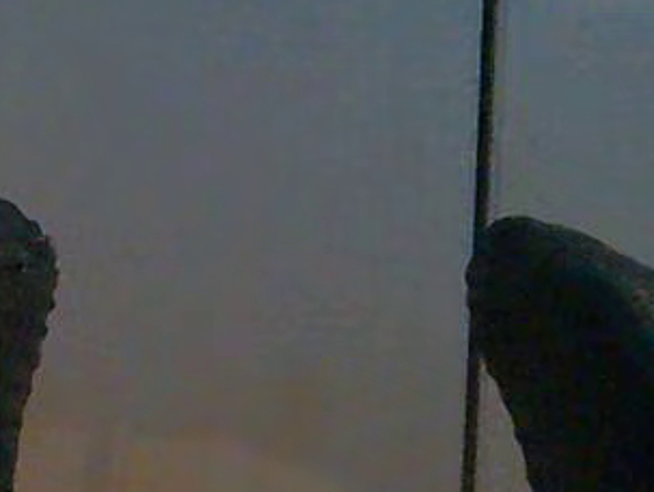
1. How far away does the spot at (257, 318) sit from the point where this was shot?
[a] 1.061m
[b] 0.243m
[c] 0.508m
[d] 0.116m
[b] 0.243m
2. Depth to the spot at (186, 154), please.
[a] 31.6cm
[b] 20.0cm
[b] 20.0cm
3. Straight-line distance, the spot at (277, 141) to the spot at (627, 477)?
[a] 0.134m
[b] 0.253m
[a] 0.134m
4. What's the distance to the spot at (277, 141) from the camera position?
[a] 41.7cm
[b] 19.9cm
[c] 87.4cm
[b] 19.9cm
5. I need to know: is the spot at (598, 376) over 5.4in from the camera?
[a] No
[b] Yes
[a] No
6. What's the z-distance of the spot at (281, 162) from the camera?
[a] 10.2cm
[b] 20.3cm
[b] 20.3cm
